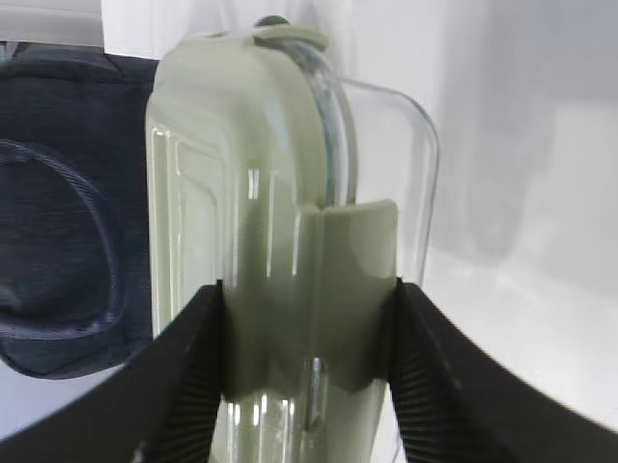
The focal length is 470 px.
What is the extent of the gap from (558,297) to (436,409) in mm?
124

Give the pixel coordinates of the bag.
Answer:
[68,251]

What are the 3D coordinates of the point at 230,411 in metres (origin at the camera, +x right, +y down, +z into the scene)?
(-0.019, 0.046, 0.111)

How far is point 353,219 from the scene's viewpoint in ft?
0.30

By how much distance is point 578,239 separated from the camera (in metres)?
0.17

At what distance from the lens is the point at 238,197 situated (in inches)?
3.86

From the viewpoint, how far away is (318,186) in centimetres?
9.2

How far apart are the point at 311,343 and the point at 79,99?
29.3 centimetres

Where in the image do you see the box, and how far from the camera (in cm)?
(291, 242), 9.2 cm

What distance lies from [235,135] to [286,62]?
0.02m

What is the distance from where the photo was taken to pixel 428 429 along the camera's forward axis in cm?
8.3

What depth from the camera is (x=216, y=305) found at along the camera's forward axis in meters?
0.10

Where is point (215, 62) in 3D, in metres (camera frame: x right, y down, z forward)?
(-0.023, -0.036, 0.113)

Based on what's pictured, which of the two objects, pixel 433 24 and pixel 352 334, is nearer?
pixel 352 334

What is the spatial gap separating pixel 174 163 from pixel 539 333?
151 millimetres

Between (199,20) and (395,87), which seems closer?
(395,87)

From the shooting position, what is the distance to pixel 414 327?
9.3 centimetres

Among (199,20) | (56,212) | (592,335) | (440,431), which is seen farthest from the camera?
(199,20)

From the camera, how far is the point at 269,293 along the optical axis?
97 mm
